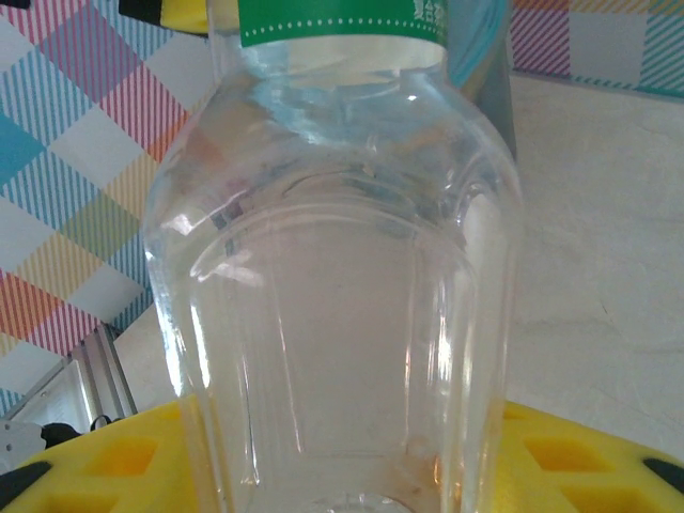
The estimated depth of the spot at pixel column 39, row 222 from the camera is 594mm.
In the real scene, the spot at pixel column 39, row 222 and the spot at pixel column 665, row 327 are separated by 749mm, point to point.
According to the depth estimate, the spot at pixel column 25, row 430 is 386mm from the camera.
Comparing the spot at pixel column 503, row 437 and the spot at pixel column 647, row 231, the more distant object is the spot at pixel column 647, row 231.
